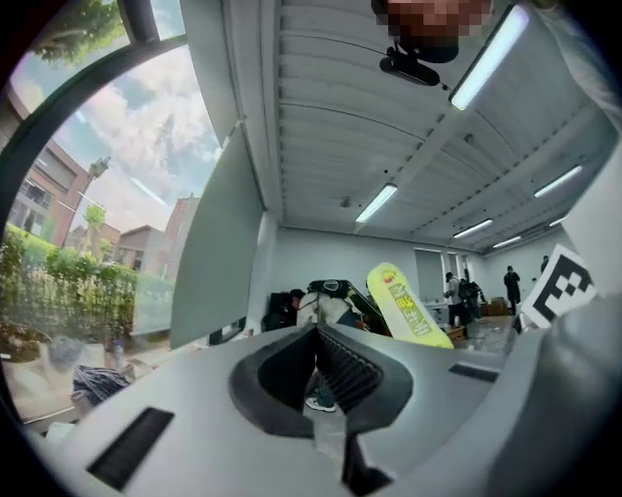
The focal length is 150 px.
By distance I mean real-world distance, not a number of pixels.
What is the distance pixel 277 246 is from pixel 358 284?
84.72 inches

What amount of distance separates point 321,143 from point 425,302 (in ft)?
15.394

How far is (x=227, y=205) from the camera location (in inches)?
49.39

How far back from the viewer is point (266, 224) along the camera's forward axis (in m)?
2.713

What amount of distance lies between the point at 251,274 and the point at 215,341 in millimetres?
1197

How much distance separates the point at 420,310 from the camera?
0.157 m

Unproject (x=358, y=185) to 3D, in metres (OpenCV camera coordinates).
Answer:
(0.813, -1.075, 2.421)

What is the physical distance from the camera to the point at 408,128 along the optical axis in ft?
4.332

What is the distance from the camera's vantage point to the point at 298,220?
145.33 inches

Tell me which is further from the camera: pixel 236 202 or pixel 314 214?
pixel 314 214

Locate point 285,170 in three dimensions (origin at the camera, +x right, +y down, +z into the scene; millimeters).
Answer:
(-402, -1225, 2216)

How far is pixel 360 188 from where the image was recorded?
2.485 m

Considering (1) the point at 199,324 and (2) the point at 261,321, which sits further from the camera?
(2) the point at 261,321

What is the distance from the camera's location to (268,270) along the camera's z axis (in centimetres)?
261.3

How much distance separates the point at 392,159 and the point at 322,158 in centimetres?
99.5

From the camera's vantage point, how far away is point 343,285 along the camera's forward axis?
1338 millimetres

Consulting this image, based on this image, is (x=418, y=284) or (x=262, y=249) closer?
(x=262, y=249)

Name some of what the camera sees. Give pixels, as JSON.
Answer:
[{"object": "bottle", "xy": [404, 306]}]
